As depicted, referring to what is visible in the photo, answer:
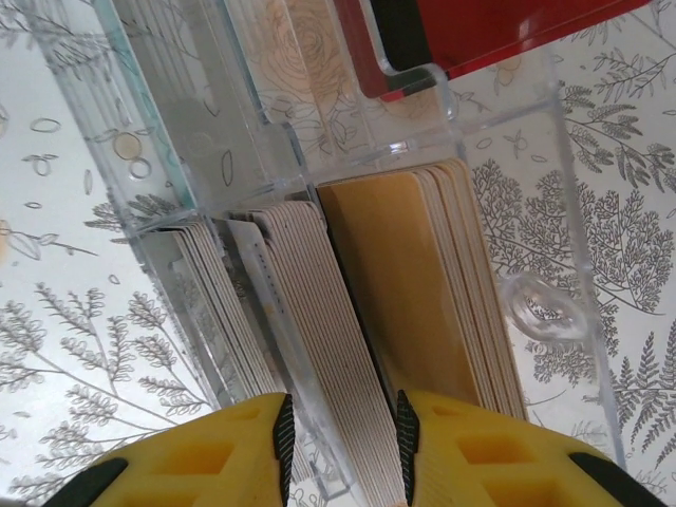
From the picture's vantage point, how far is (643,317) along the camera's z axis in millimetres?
227

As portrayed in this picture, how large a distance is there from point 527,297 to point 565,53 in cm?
11.5

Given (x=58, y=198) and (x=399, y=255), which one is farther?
(x=58, y=198)

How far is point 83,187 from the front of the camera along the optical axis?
144 millimetres

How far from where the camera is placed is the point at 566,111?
0.191m

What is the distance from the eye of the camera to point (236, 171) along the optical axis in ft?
0.515

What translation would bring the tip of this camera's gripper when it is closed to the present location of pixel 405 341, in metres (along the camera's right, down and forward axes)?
(0.015, -0.014, 0.008)

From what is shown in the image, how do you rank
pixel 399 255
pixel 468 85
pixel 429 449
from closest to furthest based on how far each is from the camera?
pixel 429 449 → pixel 399 255 → pixel 468 85

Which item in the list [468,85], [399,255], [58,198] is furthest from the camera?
[468,85]

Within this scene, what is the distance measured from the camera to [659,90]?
203 mm

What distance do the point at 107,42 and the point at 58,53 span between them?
0.61 inches

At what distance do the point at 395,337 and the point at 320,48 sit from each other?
115 millimetres

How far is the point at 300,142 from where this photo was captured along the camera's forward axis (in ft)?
0.529

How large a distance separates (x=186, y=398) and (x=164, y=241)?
65mm

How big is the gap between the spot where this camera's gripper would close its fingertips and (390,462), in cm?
2.7

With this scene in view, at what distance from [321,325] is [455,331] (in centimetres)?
3.2

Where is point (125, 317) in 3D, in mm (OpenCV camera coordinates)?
(-82, 24, 155)

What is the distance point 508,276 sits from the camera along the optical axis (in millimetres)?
198

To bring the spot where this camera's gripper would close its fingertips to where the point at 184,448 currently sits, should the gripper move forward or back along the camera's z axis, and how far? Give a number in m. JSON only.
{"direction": "back", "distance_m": 0.025}

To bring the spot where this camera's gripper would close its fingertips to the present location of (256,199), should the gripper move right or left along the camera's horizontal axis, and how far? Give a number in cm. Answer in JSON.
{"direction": "left", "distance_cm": 3.4}

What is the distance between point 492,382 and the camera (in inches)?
3.29

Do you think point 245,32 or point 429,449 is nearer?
point 429,449

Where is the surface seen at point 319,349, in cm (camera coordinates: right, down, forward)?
(-0.5, 2.3, 9.8)

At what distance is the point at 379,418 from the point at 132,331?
10.4 centimetres

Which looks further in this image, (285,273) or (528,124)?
(528,124)

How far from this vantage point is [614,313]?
221 millimetres

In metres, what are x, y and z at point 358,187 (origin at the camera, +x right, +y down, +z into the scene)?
(0.004, -0.015, 0.097)
